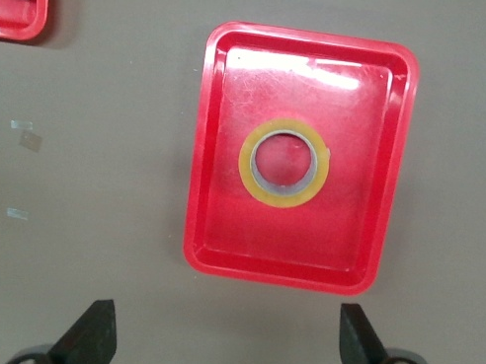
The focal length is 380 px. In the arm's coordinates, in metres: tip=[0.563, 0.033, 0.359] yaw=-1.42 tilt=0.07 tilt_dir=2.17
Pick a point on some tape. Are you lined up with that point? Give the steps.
Tape: at (277, 195)
Where the gripper would land: (262, 178)
Error right in the image ~ 0.019 m
Error up in the image ~ -0.021 m
Image right, in the arm's axes = (cos(yaw), sin(yaw)) = (cos(-1.42), sin(-1.42)) = (0.150, -0.989)
Image up, in the arm's axes = (-sin(yaw), cos(yaw)) = (0.989, 0.150)
Move = error right * image right + error up * image up = 0.019 * (0.150, -0.989) + (-0.021) * (0.989, 0.150) = (-0.018, -0.022) m
New position = tip + move = (0.563, 0.033) + (-0.018, -0.022) = (0.545, 0.011) m
Distance to move = sqrt((-0.018)**2 + (-0.022)**2) = 0.028 m
Lined up (within 0.02 m)? 0.028 >= 0.02, so no
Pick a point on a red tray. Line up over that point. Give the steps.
Red tray: at (347, 88)
Where the gripper would land: (262, 178)
Error right in the image ~ 0.111 m
Error up in the image ~ 0.118 m
Image right, in the arm's axes = (cos(yaw), sin(yaw)) = (cos(-1.42), sin(-1.42)) = (0.150, -0.989)
Image up, in the arm's axes = (-sin(yaw), cos(yaw)) = (0.989, 0.150)
Move = error right * image right + error up * image up = 0.111 * (0.150, -0.989) + 0.118 * (0.989, 0.150) = (0.133, -0.092) m
New position = tip + move = (0.563, 0.033) + (0.133, -0.092) = (0.696, -0.059) m
Distance to move = sqrt(0.133**2 + (-0.092)**2) = 0.162 m
Already lined up (within 0.02 m)? 0.162 >= 0.02, so no
